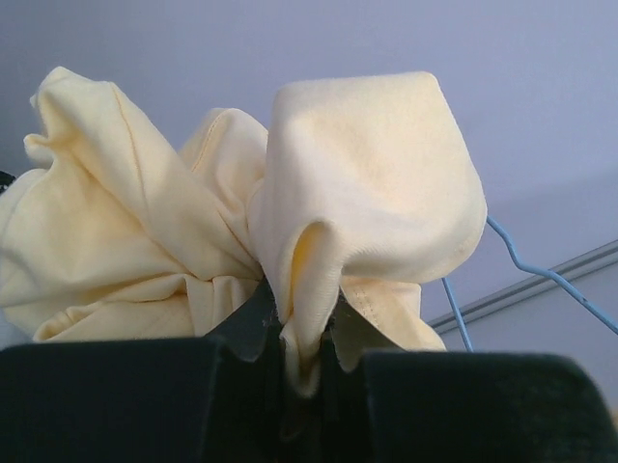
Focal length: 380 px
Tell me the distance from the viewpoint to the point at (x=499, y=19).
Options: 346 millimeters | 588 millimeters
346 millimeters
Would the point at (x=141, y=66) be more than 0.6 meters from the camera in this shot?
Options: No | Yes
No
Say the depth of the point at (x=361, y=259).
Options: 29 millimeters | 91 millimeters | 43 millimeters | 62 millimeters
91 millimeters
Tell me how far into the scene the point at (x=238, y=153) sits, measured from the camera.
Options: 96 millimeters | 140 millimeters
140 millimeters
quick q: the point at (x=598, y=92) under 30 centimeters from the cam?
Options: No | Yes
No
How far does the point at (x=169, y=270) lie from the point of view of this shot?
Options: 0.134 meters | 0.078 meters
0.134 meters
